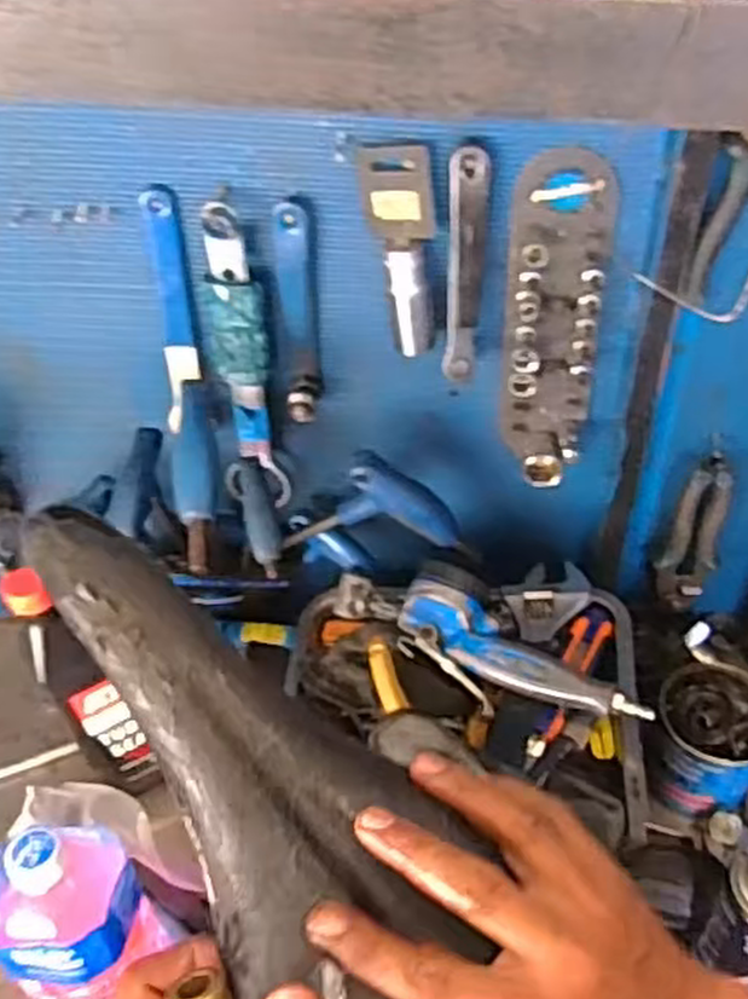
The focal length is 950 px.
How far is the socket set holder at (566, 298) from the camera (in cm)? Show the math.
Edge pixels: (572, 151), (536, 489)
True size ~ 25.0 cm
Size in the image = sqrt((572 - 536)**2 + (489 - 151)**2) = 340 px
Depth = focal length * true size / size in the image = 950 * 25.0 / 340 = 69.9 cm
